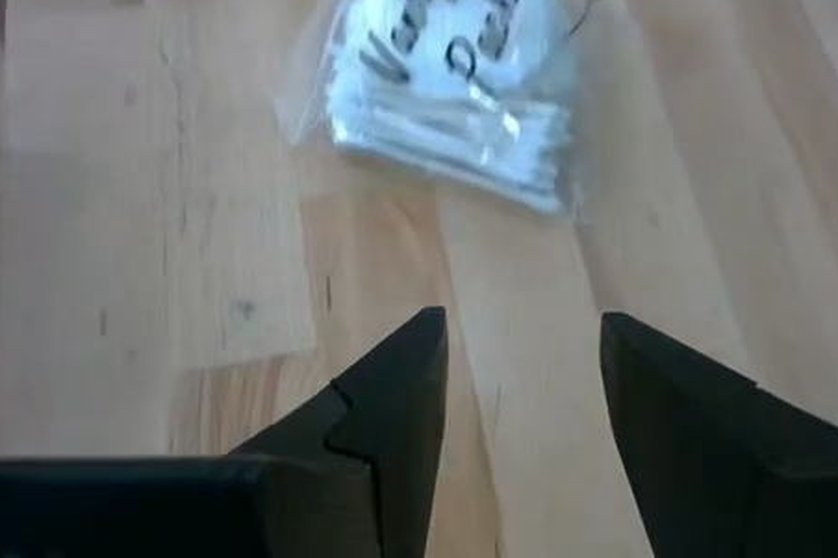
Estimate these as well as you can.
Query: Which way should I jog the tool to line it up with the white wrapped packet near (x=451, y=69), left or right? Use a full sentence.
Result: Relative to my fingers, the white wrapped packet near (x=451, y=69) is on my left.
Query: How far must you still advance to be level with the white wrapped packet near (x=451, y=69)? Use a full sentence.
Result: Looking down the gripper's axis, the fingertips are behind the white wrapped packet near (x=451, y=69) by 94 mm.
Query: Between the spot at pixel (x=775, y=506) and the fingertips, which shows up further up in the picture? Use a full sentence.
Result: The fingertips are further up in the picture.
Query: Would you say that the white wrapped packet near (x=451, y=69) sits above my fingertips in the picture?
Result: Yes.
